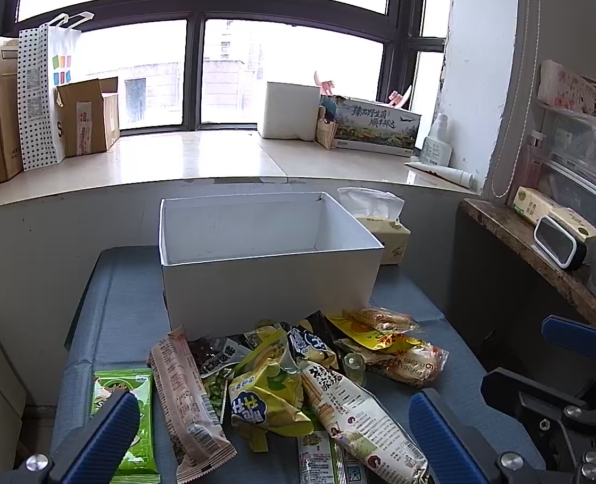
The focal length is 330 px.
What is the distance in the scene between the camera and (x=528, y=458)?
0.893 feet

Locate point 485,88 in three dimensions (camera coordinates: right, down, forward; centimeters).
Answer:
(51.9, -45.1, 73.5)

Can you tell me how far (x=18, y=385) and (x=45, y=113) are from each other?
2.490 ft

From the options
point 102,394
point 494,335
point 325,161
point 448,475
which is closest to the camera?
point 448,475

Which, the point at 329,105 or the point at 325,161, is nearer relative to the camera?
the point at 325,161

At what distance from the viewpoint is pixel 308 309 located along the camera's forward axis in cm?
43.8

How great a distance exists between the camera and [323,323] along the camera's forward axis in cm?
41.3

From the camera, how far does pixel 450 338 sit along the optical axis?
0.464 m

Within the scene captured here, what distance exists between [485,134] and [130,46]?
1104mm

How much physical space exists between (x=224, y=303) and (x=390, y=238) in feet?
1.139

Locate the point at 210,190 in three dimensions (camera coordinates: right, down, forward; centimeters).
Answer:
(-16.1, -9.9, 59.4)

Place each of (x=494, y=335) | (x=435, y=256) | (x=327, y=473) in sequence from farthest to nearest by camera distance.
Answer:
(x=494, y=335) > (x=435, y=256) > (x=327, y=473)

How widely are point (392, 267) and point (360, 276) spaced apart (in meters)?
0.212

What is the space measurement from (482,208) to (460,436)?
801 mm

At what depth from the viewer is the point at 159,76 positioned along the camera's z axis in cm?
93.3

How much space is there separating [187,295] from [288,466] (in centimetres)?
22.0

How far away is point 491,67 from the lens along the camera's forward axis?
694 millimetres

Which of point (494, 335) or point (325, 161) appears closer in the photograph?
point (325, 161)

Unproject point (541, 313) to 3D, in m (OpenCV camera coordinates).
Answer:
(1.043, 0.248, 1.084)

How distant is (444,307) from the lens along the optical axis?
982 mm

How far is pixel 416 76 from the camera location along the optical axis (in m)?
1.078

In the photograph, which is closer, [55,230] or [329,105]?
[55,230]

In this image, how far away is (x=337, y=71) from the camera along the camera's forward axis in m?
1.111
